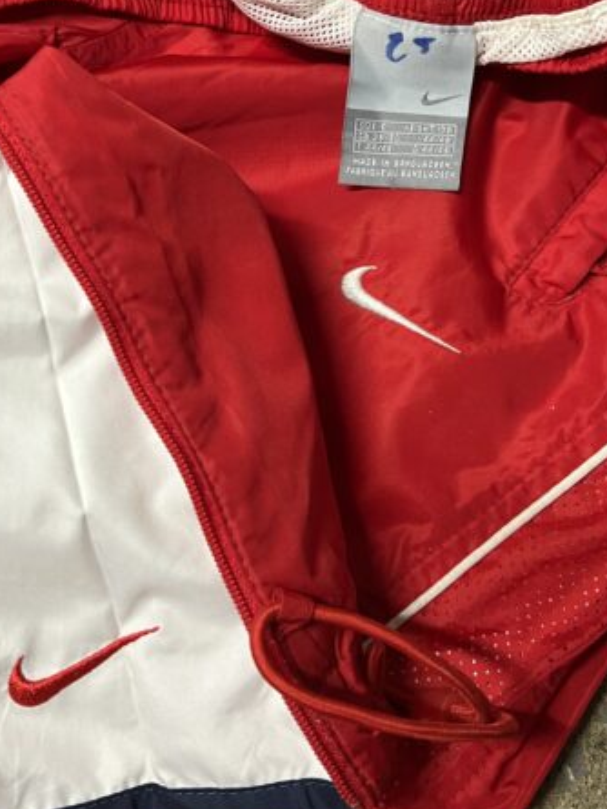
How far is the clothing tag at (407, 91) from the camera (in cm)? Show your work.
Endpoints: (416, 21), (399, 189)
True size ~ 6.4 cm
Apparent size = sqrt((416 - 399)**2 + (189 - 21)**2) = 169 px
Focal length ~ 1090 px
Depth = focal length * true size / apparent size = 1090 * 6.4 / 169 = 41.3 cm
